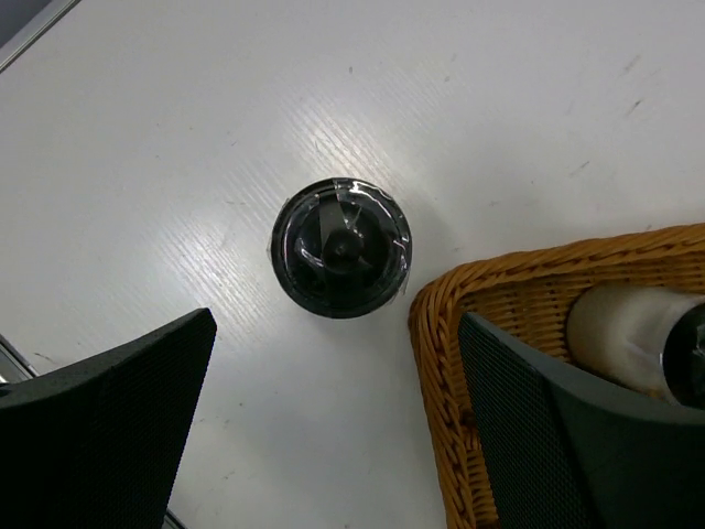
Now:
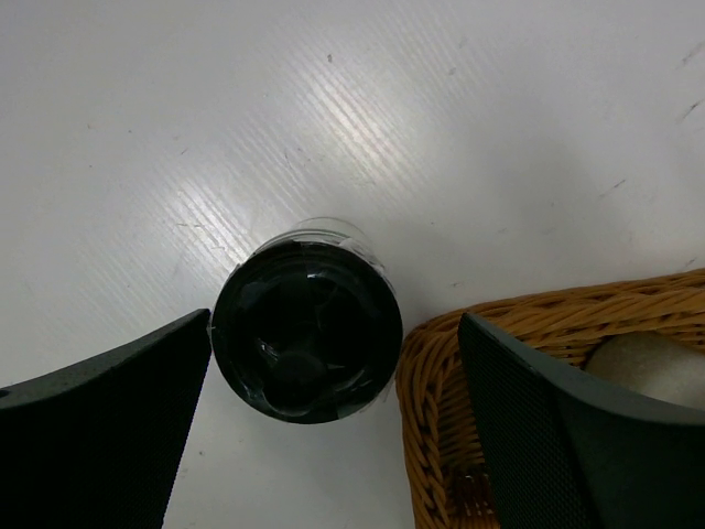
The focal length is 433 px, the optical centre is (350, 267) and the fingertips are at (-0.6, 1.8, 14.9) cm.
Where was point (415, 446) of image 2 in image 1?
[433, 365]
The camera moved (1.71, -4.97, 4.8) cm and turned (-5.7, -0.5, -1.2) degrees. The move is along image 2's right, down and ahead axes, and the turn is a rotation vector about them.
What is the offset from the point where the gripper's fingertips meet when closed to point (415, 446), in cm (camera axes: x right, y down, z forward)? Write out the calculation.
In image 1: (433, 365)
Lens distortion: small
Without the rotation = (433, 365) rotated by (5.7, 0.5, 1.2) degrees = (434, 322)
Disparity in y = 322 - 446 = -124 px
Pixels from centre = 322 - 267 = 55 px
Depth = (focal length × move down - pixels from centre × move ahead) / disparity = (433 × (-4.97) - 55 × 4.8) / (-124) = (-2152.01 - 264) / (-124) = -2416.01 / (-124) = 19.5 cm
Right of the camera = (x - centre x) × depth / focal length = (415 - 350) × 19.5 / 433 = 2.9 cm
Down from the camera = (y - centre y) × depth / focal length = (446 - 267) × 19.5 / 433 = 8.1 cm
Offset = (right, down, depth) - fingertips = (2.9, 8.1, 19.5) - (-0.6, 1.8, 14.9) = (3.5, 6.3, 4.6) cm
Would the fingertips close on that exact spot? no
